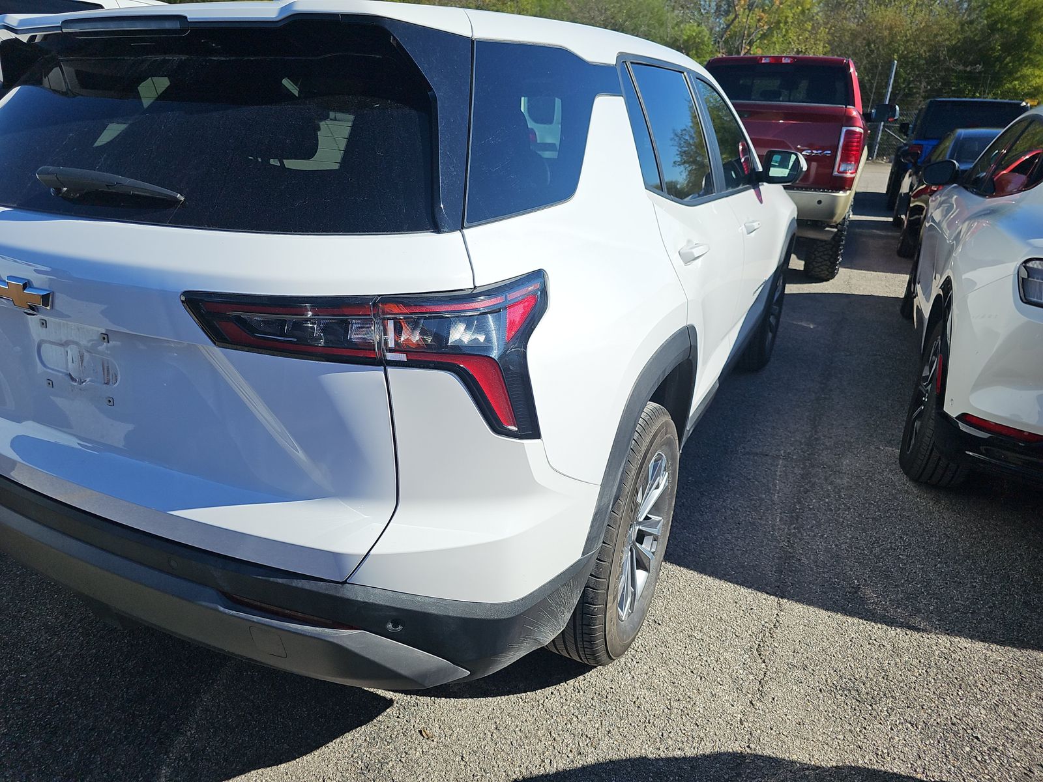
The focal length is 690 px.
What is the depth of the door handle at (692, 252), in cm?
178.1
